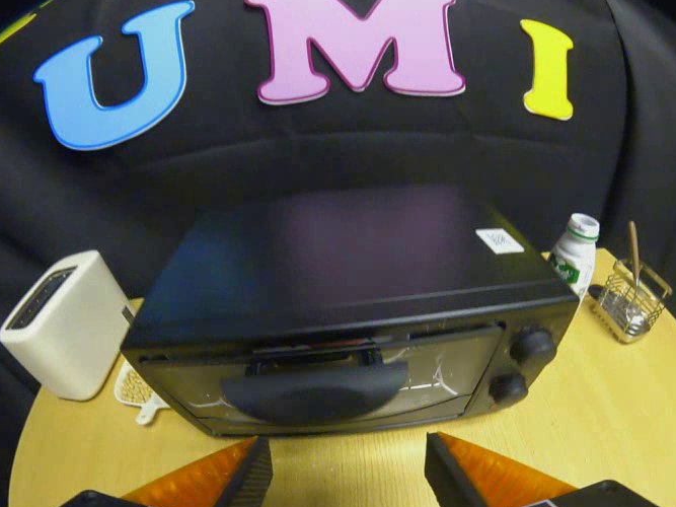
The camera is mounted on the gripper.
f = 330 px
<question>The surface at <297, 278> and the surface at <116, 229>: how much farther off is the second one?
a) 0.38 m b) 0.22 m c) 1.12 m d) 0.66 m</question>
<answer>a)</answer>
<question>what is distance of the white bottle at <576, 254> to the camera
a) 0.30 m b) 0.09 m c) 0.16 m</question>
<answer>a)</answer>
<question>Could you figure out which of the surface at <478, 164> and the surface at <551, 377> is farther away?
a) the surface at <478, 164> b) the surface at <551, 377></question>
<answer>a)</answer>
